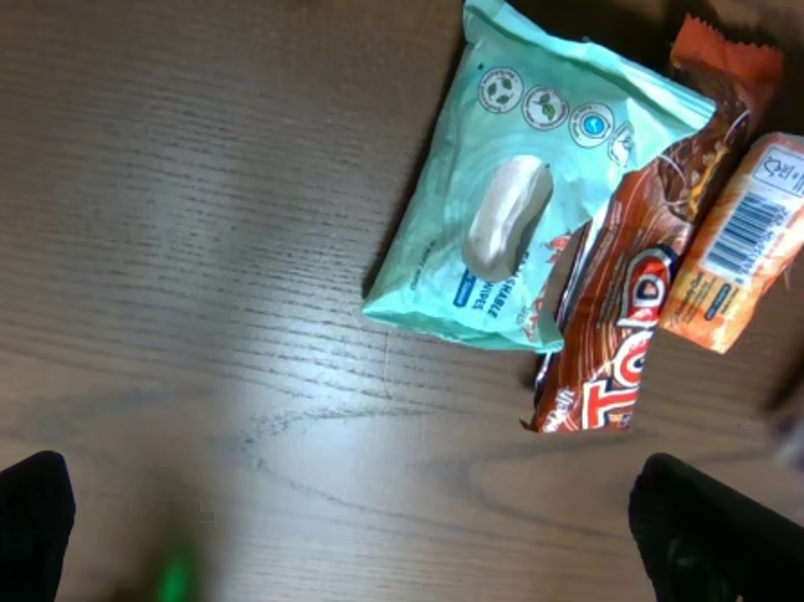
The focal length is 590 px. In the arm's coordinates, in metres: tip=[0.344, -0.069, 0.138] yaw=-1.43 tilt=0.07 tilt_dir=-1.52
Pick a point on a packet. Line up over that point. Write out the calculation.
Packet: at (559, 116)
Spot straight below the gripper: (322, 196)
Offset right in the picture: about 0.071 m
Offset up in the picture: about 0.038 m
Picture right, in the arm's axes = (cos(yaw), sin(yaw)) = (cos(-1.43), sin(-1.43)) = (0.140, -0.990)
Picture up, in the arm's axes = (-sin(yaw), cos(yaw)) = (0.990, 0.140)
Move = offset right * picture right + offset up * picture up = 0.071 * (0.140, -0.990) + 0.038 * (0.990, 0.140) = (0.048, -0.065) m
Goal = tip + move = (0.344, -0.069) + (0.048, -0.065) = (0.392, -0.134) m
Length of the move = sqrt(0.048^2 + (-0.065)^2) = 0.081 m
Lined up already (within 0.02 m)? 0.081 >= 0.02, so no
